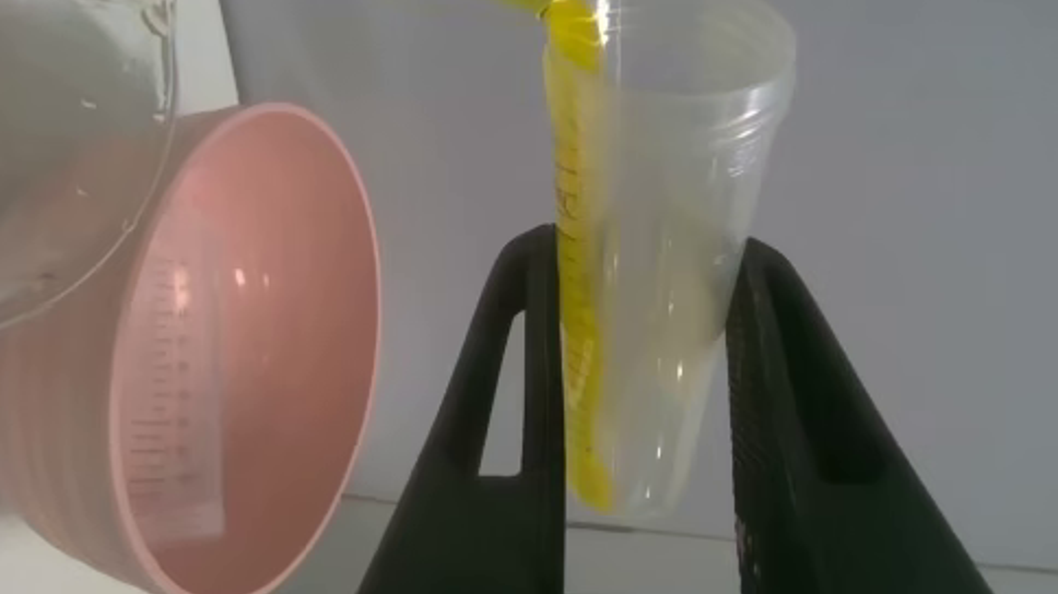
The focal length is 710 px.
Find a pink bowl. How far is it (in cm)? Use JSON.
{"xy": [193, 359], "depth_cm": 24.6}
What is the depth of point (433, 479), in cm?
8.1
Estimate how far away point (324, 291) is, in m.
0.274
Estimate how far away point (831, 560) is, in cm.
7.0
